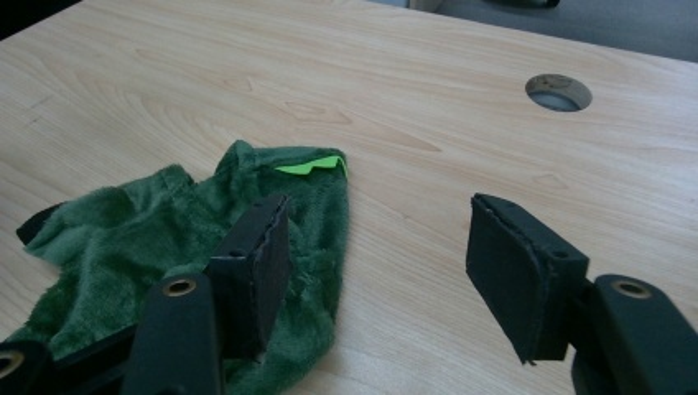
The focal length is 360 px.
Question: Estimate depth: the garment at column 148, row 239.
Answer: 7.6 inches

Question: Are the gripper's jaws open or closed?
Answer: The gripper's jaws are open, with a wide gap between them.

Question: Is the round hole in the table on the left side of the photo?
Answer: No, the round hole is on the right side of the photo, near the top.

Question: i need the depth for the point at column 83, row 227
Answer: 7.6 inches

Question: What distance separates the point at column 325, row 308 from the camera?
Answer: 6.3 inches

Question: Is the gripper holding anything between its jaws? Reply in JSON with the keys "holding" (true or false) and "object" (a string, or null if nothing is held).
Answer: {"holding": false, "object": null}

